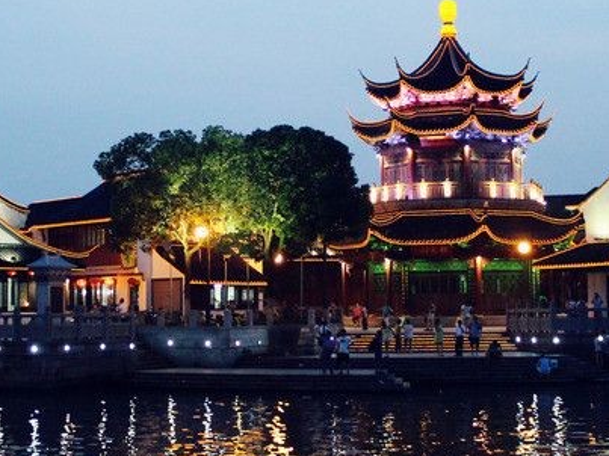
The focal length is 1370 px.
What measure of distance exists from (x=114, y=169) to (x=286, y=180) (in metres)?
8.60

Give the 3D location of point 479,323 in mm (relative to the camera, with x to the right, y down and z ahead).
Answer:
(8002, 4366, 63176)

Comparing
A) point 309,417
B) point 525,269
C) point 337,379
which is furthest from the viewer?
point 525,269

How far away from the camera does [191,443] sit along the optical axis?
3737 cm

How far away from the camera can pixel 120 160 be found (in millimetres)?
65310

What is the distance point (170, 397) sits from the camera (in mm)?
51390

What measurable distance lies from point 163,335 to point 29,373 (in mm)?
6252

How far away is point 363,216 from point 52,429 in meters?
30.4

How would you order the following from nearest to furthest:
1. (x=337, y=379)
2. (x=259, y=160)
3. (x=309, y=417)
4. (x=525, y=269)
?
(x=309, y=417), (x=337, y=379), (x=259, y=160), (x=525, y=269)

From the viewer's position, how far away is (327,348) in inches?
2068

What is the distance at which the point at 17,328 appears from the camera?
5658 cm

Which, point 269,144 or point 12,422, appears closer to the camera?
point 12,422

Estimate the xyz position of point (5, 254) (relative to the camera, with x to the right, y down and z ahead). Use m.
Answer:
(-15.45, 1.37, 70.58)

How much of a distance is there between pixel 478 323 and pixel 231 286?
16.1 meters

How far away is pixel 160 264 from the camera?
72.2m

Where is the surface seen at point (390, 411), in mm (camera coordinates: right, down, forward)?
(2787, 5940, 44963)

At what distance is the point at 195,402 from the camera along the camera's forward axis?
4947 centimetres

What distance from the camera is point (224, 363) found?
2255 inches

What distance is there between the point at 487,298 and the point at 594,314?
46.0 feet

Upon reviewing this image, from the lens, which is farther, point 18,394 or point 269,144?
point 269,144

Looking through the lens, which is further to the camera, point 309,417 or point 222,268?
point 222,268

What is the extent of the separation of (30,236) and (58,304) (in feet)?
16.5

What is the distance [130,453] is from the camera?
116ft
